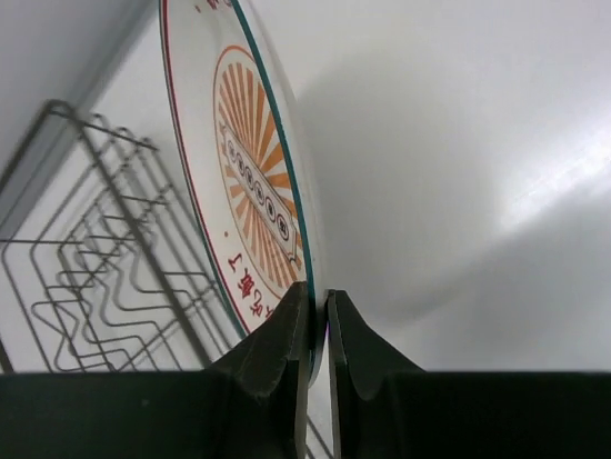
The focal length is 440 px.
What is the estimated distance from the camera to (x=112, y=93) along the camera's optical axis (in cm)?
50.8

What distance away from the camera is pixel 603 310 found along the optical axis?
263mm

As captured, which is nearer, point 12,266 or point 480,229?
point 480,229

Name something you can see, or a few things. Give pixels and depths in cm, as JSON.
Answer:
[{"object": "plate", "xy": [251, 177], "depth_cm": 19.1}]

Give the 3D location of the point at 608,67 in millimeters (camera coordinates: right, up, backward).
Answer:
(183, 98, -256)

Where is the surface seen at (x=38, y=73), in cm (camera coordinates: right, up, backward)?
(-32.3, 18.8, -54.0)

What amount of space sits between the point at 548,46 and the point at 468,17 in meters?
0.058

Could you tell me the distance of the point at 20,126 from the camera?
23.09 inches

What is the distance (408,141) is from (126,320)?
385 millimetres

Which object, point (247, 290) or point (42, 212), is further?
point (42, 212)

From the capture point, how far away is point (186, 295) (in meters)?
0.460

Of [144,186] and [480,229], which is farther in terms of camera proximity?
[144,186]

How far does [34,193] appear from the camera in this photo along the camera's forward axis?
613mm

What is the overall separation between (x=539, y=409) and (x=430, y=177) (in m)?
0.300

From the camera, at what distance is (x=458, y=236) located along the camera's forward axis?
308 mm

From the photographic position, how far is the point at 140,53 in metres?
0.480

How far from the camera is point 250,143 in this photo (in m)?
0.183

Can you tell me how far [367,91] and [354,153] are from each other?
4.9cm
